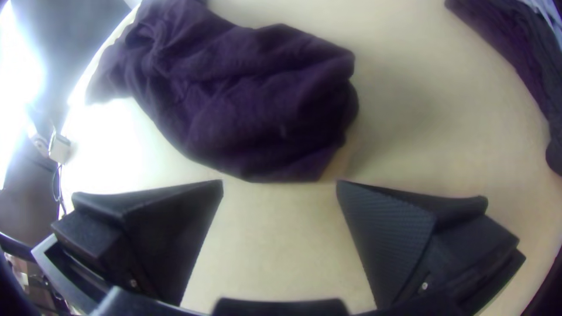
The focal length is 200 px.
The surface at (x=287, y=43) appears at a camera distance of 12 cm.
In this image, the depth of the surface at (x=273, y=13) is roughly 23 cm.
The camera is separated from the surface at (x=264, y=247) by 12 cm.
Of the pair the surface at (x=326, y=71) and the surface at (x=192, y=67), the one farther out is the surface at (x=192, y=67).
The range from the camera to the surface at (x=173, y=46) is 17 cm.
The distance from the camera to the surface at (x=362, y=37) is 17 cm.
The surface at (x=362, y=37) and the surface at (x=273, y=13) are 12 cm apart.
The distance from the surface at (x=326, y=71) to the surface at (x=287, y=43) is 4 cm.
